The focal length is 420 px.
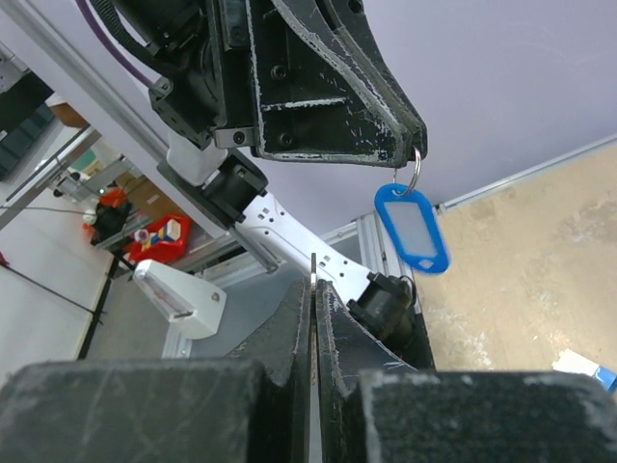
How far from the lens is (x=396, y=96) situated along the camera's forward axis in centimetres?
15.2

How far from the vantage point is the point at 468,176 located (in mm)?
806

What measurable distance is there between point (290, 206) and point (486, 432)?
2.818 feet

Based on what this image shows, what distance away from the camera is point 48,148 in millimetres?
2974

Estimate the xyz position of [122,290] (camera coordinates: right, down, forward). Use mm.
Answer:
(-1290, 412, 2925)

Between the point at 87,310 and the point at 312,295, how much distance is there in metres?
3.080

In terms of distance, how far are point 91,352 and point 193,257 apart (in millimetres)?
1939

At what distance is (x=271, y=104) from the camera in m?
0.193

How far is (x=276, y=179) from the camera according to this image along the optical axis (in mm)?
839

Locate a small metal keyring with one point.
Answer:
[416,172]

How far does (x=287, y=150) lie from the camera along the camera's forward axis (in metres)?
0.196

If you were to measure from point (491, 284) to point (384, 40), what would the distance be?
411mm

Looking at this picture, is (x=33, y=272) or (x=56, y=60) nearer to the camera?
(x=56, y=60)

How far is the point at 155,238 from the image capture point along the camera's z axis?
49.11 inches

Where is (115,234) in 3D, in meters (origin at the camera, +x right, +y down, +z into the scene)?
(-0.702, 0.012, 1.531)

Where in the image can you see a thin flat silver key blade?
[312,265]

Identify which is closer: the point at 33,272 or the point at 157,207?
the point at 157,207

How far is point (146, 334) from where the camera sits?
2443 millimetres

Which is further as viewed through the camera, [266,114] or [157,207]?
[157,207]
